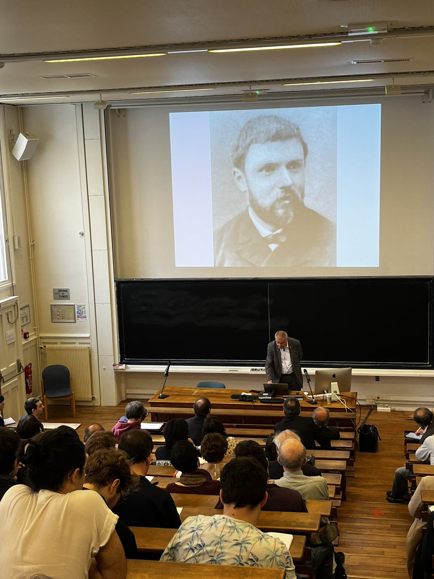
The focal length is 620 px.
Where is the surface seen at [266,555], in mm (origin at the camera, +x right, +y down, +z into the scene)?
(201, 1083, 2512)

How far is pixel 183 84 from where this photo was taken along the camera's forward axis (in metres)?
7.20

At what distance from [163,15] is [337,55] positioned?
227 centimetres

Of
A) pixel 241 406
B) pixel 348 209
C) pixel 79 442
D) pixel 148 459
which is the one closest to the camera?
pixel 79 442

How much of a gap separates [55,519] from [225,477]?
0.98 metres

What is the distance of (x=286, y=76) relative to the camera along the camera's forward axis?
7016 mm

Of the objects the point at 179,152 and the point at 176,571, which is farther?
the point at 179,152

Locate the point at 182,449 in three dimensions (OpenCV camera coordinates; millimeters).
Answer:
(-217, 1011, 3889)

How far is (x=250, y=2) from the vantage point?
3816 mm

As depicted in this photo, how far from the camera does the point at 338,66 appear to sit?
6391 mm

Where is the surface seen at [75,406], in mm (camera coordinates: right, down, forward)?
(-2165, 1789, 9430)

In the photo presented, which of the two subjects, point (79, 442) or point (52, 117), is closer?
point (79, 442)

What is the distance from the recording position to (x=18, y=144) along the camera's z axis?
880 centimetres

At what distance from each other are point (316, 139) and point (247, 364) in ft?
11.1

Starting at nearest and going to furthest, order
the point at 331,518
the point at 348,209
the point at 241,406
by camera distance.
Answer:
the point at 331,518, the point at 241,406, the point at 348,209

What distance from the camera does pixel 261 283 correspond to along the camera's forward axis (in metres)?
8.95

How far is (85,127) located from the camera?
9000mm

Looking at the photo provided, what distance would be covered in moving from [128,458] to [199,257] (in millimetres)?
5894

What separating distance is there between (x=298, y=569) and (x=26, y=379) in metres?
6.58

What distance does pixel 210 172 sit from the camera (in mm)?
9062

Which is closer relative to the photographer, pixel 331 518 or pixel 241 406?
pixel 331 518

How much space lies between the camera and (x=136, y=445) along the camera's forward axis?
11.8 ft

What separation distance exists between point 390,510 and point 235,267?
13.9ft
